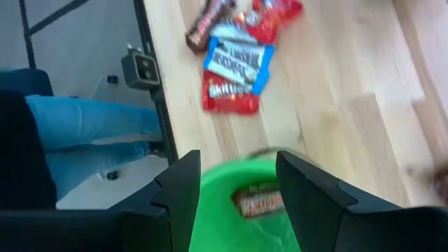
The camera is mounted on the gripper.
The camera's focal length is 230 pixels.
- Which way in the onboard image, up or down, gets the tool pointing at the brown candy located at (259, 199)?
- Down from the camera's view.
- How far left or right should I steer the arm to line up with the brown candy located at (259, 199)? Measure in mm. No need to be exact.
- 32 millimetres right or so.
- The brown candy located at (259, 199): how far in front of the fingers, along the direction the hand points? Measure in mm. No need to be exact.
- It's 118 millimetres.
